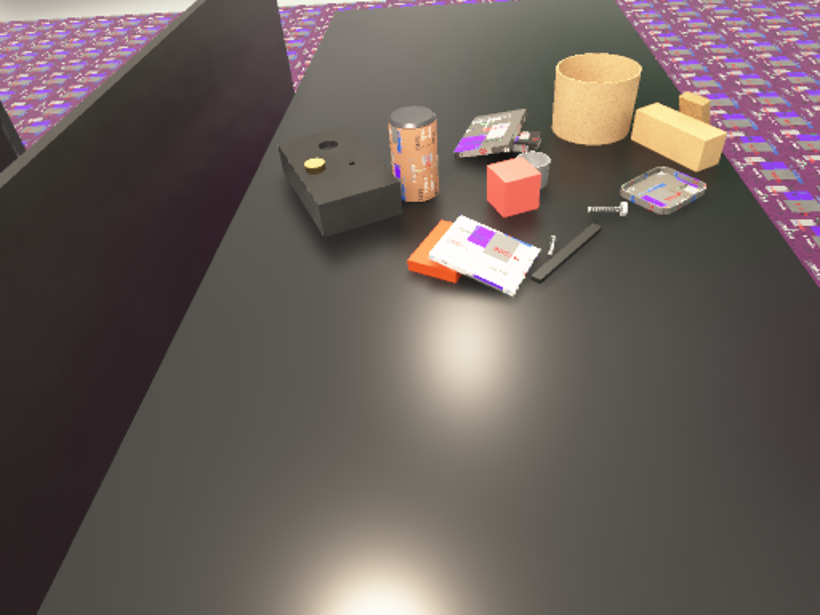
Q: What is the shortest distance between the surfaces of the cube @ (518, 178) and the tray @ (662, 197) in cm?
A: 12.2
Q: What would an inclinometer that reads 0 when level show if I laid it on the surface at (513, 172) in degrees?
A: 2
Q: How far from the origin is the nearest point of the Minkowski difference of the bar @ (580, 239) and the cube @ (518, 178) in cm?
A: 8.3
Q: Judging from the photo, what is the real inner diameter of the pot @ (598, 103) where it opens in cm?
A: 12.6
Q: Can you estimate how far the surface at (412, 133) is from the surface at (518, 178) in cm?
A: 15.3
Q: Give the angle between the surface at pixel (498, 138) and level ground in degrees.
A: 14
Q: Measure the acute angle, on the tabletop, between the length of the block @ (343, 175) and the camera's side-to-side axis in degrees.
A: 66
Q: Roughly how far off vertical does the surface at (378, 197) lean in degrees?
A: 1
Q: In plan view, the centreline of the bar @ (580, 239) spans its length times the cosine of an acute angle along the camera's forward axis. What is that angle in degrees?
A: 46
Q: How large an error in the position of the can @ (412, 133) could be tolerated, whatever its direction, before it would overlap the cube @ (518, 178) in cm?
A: 7.2
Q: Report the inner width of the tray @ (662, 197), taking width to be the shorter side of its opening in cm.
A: 7.8
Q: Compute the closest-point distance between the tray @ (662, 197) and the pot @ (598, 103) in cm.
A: 11.2
